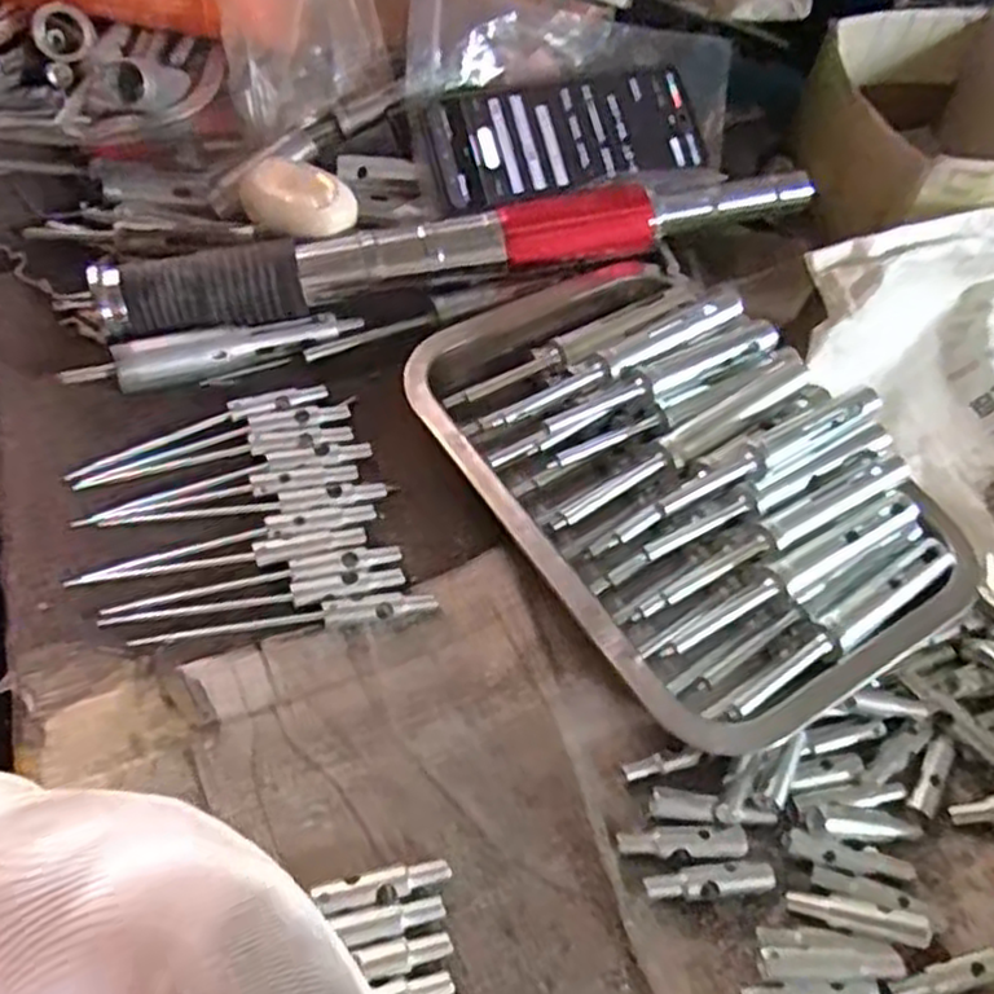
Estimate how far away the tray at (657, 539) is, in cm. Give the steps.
Edge pixels: (551, 285), (864, 687)
True size across the view ~ 24.5 cm
Size in the image = sqrt((864 - 551)**2 + (687 - 285)**2) = 509 px
Focal length ~ 900 px
Distance from the camera = focal length * true size / size in the image = 900 * 24.5 / 509 = 43.3 cm
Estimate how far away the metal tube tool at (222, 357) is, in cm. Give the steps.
Edge pixels: (114, 368), (361, 327)
True size across the view ~ 13.1 cm
Size in the image = sqrt((361 - 114)**2 + (368 - 327)**2) = 250 px
Distance from the camera = focal length * true size / size in the image = 900 * 13.1 / 250 = 47.2 cm
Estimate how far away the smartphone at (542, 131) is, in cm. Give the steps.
Edge pixels: (419, 158), (691, 104)
True size across the view ~ 16.3 cm
Size in the image = sqrt((691 - 419)**2 + (158 - 104)**2) = 277 px
Distance from the camera = focal length * true size / size in the image = 900 * 16.3 / 277 = 53.0 cm
